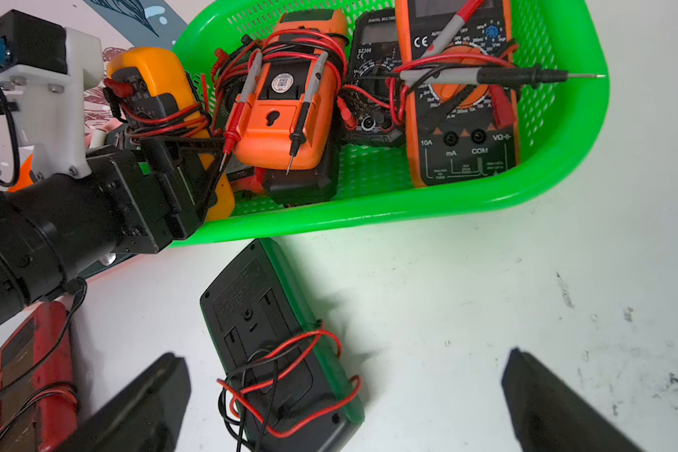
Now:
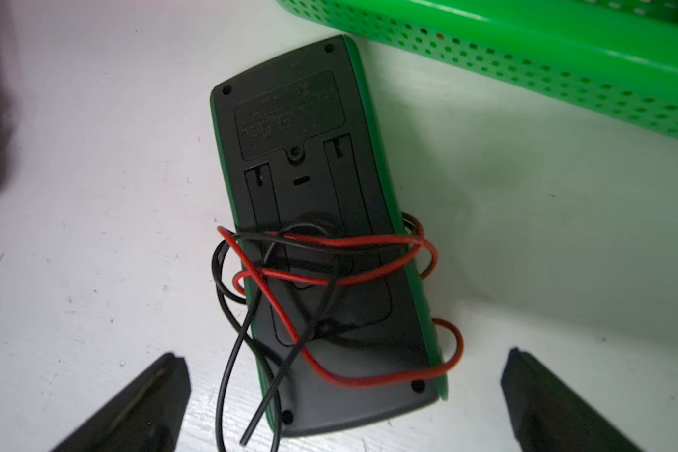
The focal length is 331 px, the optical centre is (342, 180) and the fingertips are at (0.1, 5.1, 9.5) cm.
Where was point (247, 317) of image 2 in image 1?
[240, 427]
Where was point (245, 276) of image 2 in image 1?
[235, 401]
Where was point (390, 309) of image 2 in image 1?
[312, 379]
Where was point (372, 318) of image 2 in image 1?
[304, 391]
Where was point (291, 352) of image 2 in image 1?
[260, 429]
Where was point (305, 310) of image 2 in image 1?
[270, 406]
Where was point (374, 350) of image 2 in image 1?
[309, 410]
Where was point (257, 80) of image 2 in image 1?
[221, 282]
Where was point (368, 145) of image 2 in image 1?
[281, 290]
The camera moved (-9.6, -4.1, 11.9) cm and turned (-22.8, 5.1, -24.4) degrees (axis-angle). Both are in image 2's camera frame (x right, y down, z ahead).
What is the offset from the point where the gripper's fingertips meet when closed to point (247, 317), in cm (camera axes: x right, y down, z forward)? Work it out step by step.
Same point in image 1: (240, 427)
Lens distortion: small, but non-square pixels can throw off triangulation
Estimated depth ≈ 14.9 cm
Right of the camera ≈ -4.3 cm
Down from the camera ≈ 5.8 cm
From the fingertips = (right, down, depth) − fingertips = (-4.3, 5.8, 14.9) − (0.1, 5.1, 9.5) = (-4.4, 0.7, 5.4) cm
Is that point where the fingertips would close? no
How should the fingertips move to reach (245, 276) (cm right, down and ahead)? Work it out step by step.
Same point in image 1: (235, 401)
Lens distortion: small, but non-square pixels can throw off triangulation
Estimated depth ≈ 15.9 cm
Right of the camera ≈ -4.7 cm
Down from the camera ≈ 4.3 cm
From the fingertips = (right, down, depth) − fingertips = (-4.7, 4.3, 15.9) − (0.1, 5.1, 9.5) = (-4.8, -0.8, 6.4) cm
Is that point where the fingertips would close? no
